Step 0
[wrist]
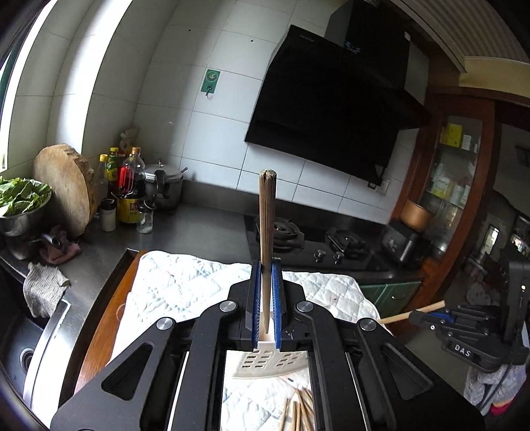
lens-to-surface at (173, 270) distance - 51 centimetres.
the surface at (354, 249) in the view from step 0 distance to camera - 100 centimetres.
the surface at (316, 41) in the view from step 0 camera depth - 60 centimetres.
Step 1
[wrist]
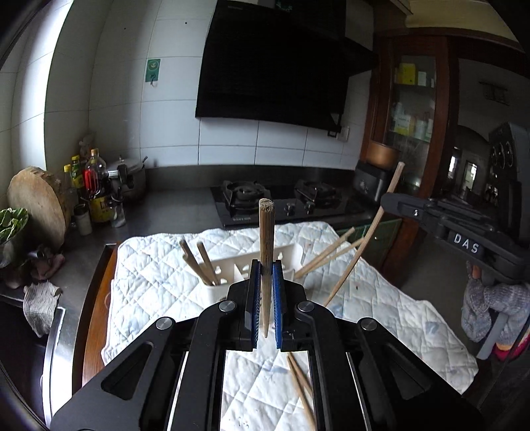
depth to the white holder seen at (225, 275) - 34 centimetres.
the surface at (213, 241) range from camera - 60 centimetres.
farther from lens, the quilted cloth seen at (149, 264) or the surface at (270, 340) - The quilted cloth seen at (149, 264).
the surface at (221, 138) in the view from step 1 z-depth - 103 centimetres.
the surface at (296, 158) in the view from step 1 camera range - 126 centimetres.
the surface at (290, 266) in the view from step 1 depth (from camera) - 39 centimetres.
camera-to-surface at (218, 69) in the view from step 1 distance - 78 centimetres.
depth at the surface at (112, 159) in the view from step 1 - 83 centimetres.
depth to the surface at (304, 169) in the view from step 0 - 112 centimetres.
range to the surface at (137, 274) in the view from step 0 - 44 centimetres.
